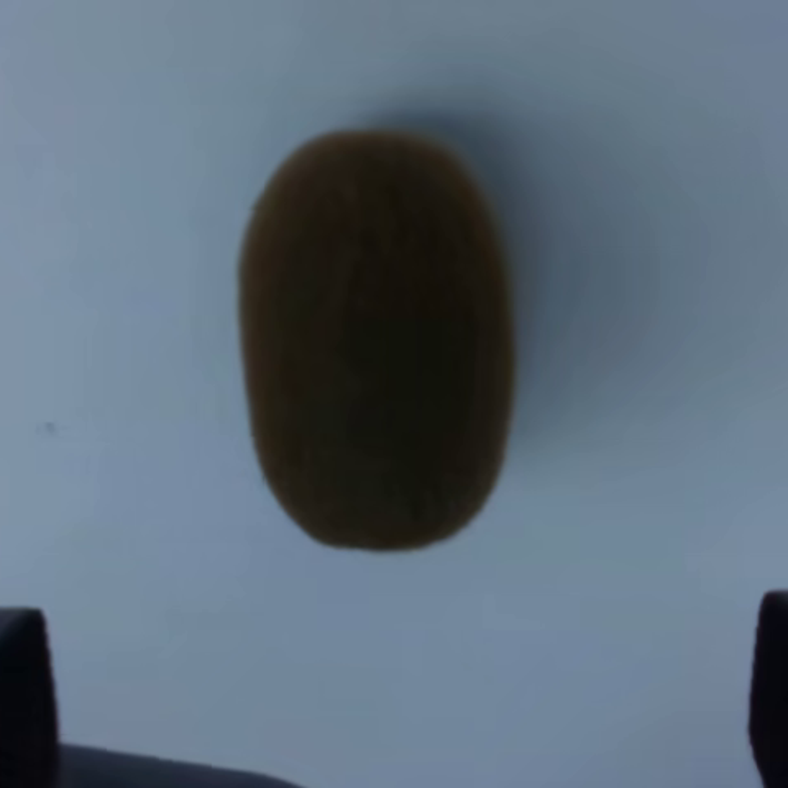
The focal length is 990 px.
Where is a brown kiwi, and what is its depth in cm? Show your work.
Location: (378, 337)
Endpoints: (363, 130), (391, 549)
Apparent size = √((391 - 363)² + (549 - 130)²) = 420 px
Real size ≈ 8.1 cm
Depth = focal length · real size / apparent size = 990 · 8.1 / 420 = 19.1 cm
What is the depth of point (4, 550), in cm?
25.9
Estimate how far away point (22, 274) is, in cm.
23.4
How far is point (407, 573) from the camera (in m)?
0.243
